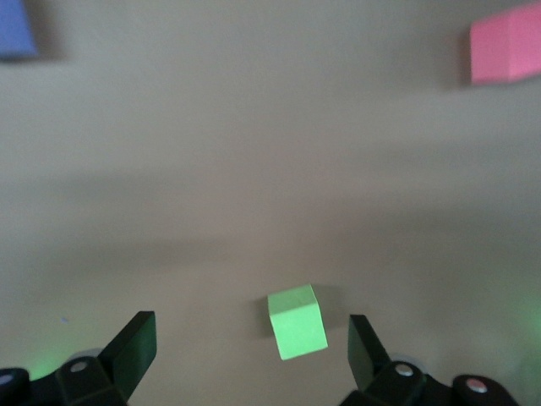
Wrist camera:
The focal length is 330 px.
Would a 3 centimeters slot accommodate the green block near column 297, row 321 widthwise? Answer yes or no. no
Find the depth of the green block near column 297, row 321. The green block near column 297, row 321 has a depth from the camera of 39.0 centimeters.
